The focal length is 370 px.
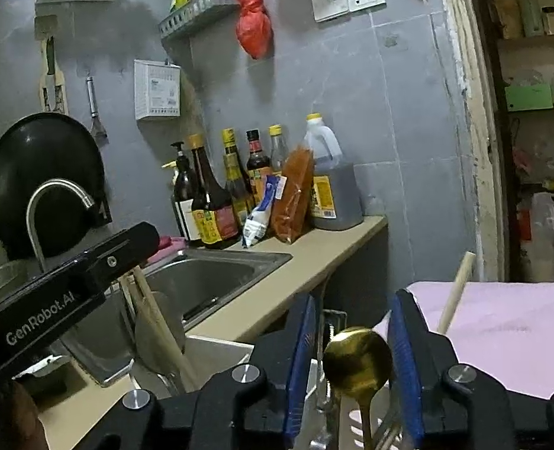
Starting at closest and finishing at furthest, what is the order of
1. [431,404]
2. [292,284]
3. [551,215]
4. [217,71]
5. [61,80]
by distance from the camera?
[431,404], [292,284], [61,80], [217,71], [551,215]

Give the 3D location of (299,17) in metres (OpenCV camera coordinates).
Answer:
(0.034, -0.485, 0.756)

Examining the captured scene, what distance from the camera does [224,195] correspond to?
83.8 centimetres

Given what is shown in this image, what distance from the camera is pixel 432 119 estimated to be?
0.66 metres

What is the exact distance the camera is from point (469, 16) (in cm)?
55.1

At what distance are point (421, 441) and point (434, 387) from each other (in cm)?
1.5

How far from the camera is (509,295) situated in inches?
13.83

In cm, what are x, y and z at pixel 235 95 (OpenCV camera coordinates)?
(-12.2, -34.9, 95.0)

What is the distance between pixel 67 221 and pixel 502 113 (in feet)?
5.38

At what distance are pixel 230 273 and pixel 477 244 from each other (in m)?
0.53

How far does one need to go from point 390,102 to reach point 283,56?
296 mm

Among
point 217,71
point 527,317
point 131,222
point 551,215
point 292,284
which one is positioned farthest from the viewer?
point 551,215

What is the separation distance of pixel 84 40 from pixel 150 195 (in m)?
0.45

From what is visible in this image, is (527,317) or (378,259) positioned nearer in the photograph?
(527,317)

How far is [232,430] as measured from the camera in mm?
65

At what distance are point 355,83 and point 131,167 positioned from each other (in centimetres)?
59.2

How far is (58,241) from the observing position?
2.358 feet

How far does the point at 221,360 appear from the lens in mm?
224

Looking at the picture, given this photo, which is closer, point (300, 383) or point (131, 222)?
point (300, 383)

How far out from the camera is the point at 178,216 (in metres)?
0.91

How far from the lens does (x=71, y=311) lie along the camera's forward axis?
104 millimetres

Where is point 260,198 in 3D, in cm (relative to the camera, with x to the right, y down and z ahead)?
(-4.3, -6.6, 90.6)

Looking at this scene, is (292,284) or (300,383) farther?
(292,284)
